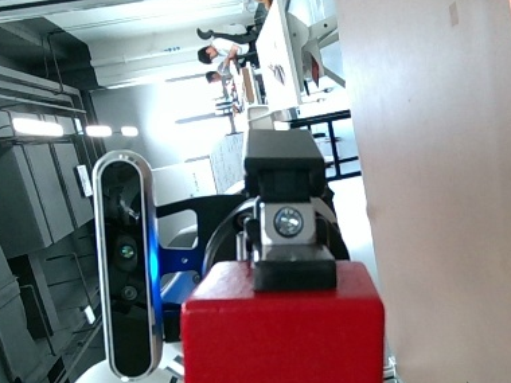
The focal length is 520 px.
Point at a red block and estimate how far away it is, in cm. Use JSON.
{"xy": [284, 366], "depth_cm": 12.9}
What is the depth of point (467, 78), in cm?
72.3
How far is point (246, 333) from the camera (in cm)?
12.8
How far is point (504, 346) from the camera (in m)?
0.78
